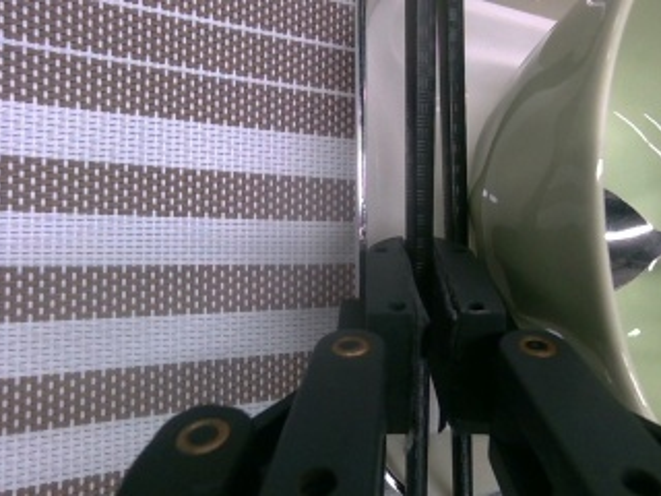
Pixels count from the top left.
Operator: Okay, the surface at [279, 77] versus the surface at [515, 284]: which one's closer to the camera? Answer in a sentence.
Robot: The nearer to the camera, of the surface at [279, 77] and the surface at [515, 284], is the surface at [515, 284].
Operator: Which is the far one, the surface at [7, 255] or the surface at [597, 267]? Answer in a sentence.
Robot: Checking the surface at [7, 255] against the surface at [597, 267], the farther from the camera turns out to be the surface at [7, 255].
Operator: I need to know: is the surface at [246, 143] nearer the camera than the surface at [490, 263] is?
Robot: nope
